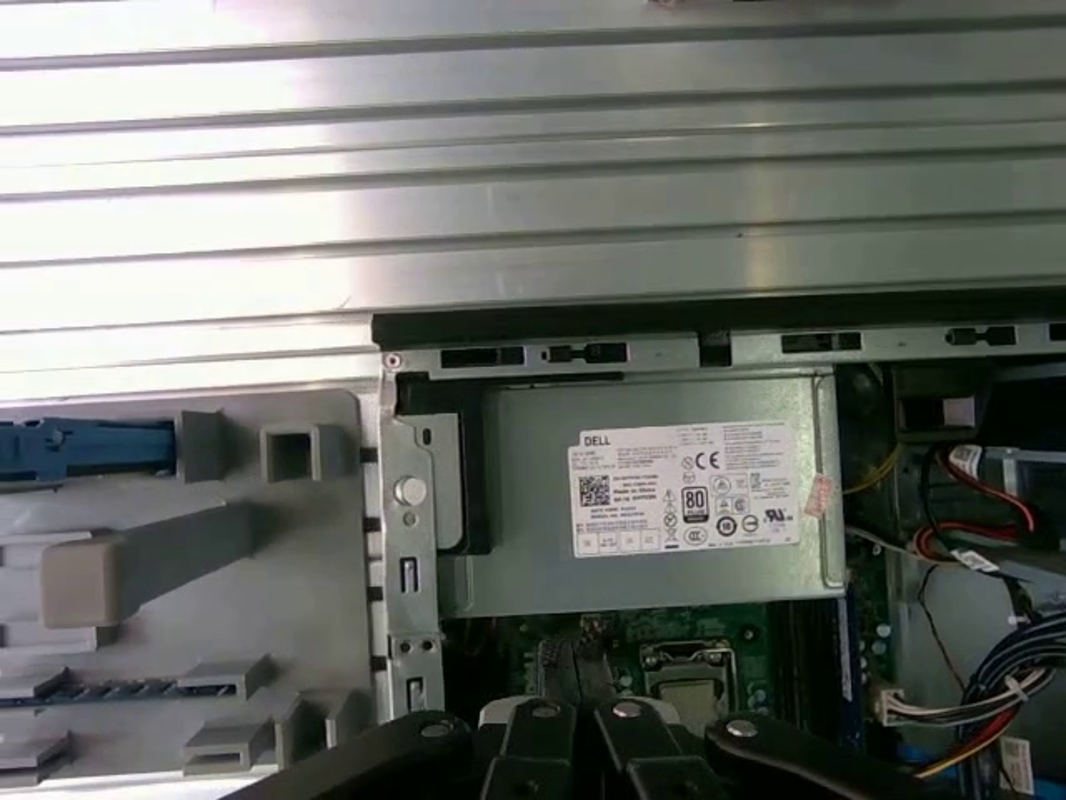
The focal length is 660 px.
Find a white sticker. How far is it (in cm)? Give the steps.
Location: (678, 487)
Opposite edges: (572, 494), (796, 482)
Span in pixels = sqrt((796 - 572)^2 + (494 - 482)^2) = 224 px
Real span: about 7.7 cm
Distance from the camera = focal length * real span / span in pixels = 660 * 7.7 / 224 = 22.7 cm
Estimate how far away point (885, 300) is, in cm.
21.7
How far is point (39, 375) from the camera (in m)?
0.38
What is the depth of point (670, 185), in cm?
38.4
